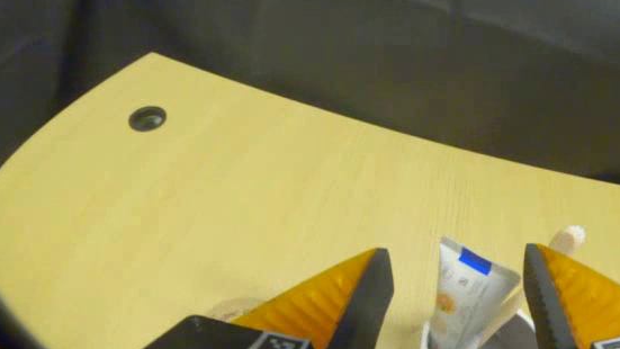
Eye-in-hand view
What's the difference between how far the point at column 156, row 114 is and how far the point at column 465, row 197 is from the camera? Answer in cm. 9.2
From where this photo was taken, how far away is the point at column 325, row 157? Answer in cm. 47.1
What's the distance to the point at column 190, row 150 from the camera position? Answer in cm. 46.7
